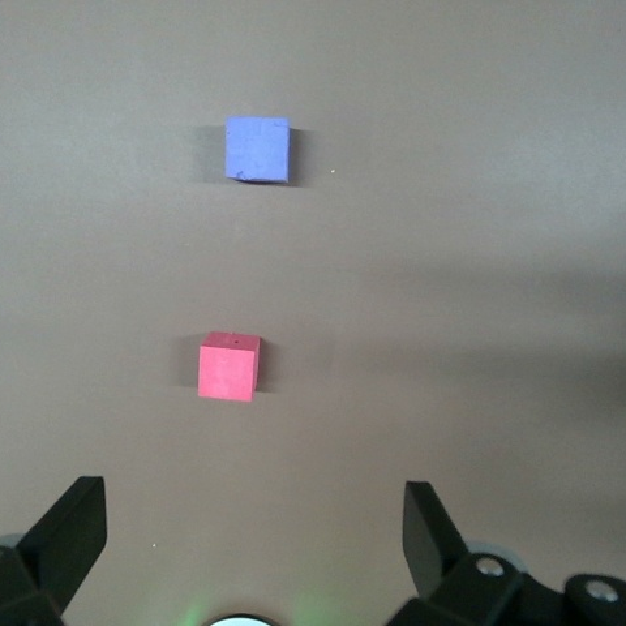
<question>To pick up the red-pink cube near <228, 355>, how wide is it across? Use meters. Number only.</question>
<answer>0.063</answer>
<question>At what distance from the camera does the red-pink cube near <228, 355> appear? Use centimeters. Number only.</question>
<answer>55.1</answer>
